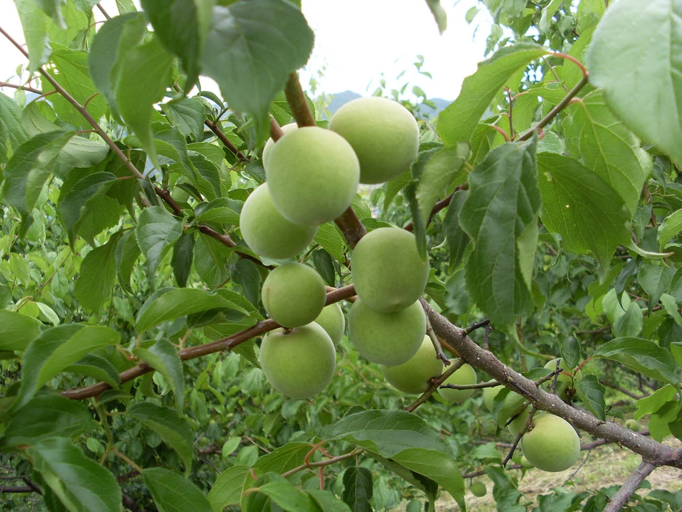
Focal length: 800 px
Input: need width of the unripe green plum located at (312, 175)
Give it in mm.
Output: ~40 mm
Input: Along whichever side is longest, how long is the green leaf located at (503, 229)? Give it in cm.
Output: ~7.5 cm
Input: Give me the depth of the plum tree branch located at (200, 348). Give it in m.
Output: ~0.403 m
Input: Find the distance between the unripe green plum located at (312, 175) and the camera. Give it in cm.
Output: ~33.1 cm
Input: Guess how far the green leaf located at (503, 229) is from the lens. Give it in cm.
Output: ~33.3 cm
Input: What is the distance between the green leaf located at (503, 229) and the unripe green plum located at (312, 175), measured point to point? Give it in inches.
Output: ~3.2 in
